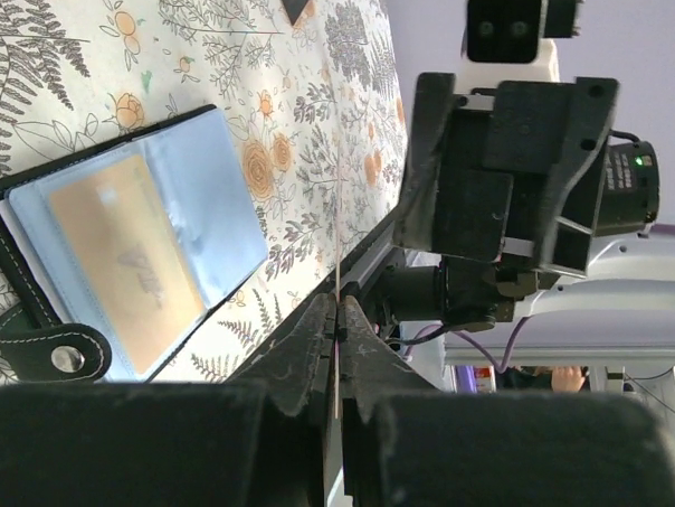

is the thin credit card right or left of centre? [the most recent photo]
Left.

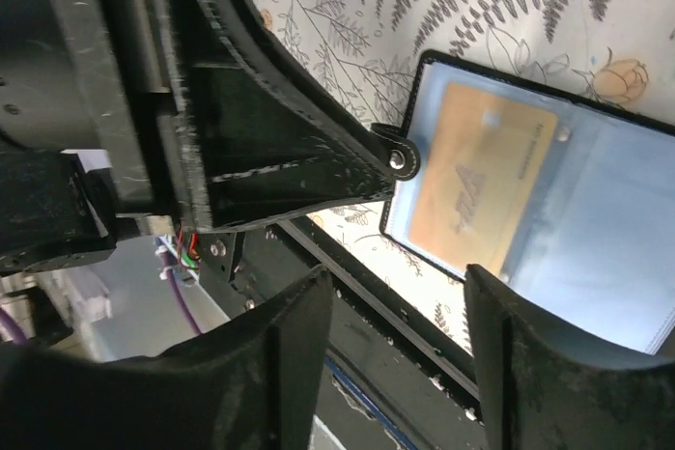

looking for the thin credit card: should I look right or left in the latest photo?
Right.

